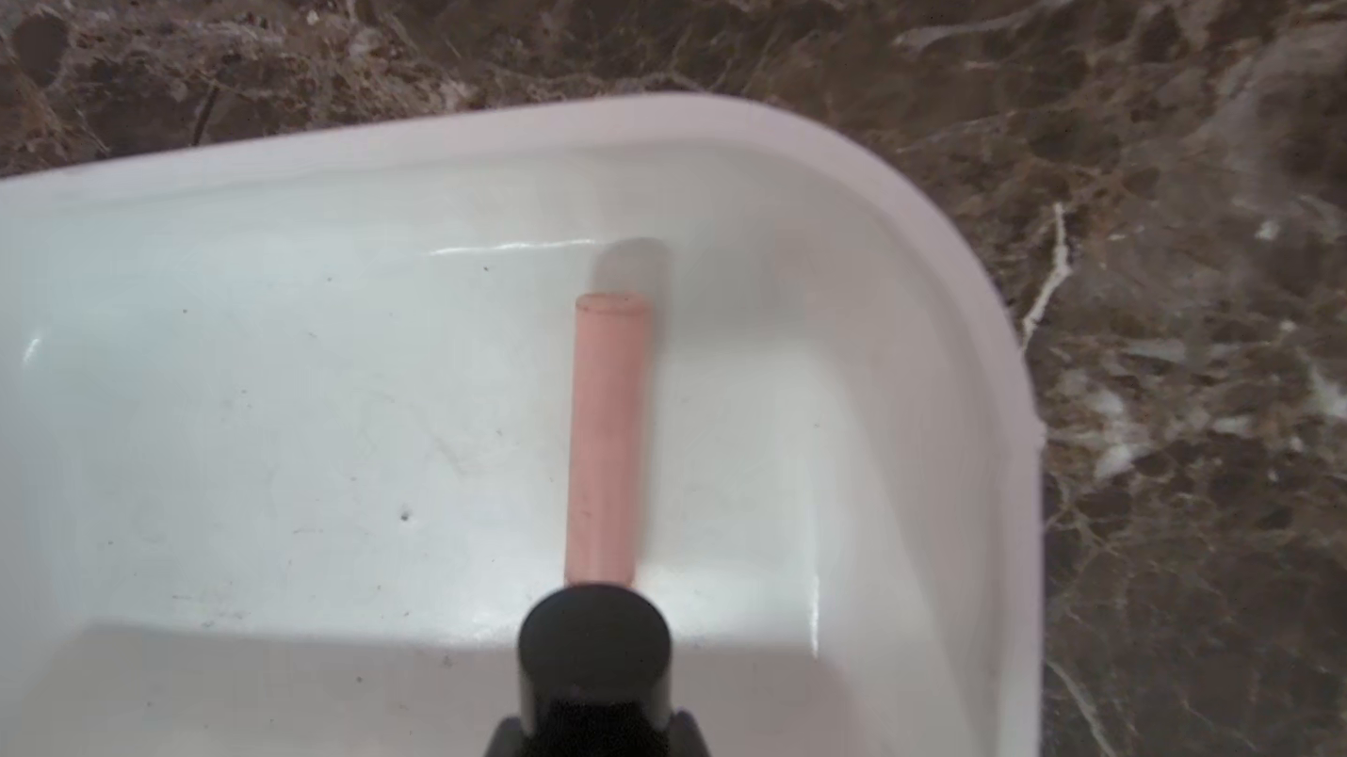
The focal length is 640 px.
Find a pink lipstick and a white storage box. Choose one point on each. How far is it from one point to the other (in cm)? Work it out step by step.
Pink lipstick: at (605, 441), depth ≈ 15.6 cm
White storage box: at (178, 402), depth ≈ 17.3 cm
Offset in the image plane ≈ 11.6 cm
Depth offset = 17.3 − 15.6 = 1.7 cm
Total distance = √(offset in the image plane² + depth offset²) = √(11.6² + 1.7²) = 11.7 cm
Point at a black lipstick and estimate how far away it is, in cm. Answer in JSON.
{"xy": [592, 647], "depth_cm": 7.8}
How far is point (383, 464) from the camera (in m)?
0.167
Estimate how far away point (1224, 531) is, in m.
0.143
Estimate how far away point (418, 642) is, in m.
0.174
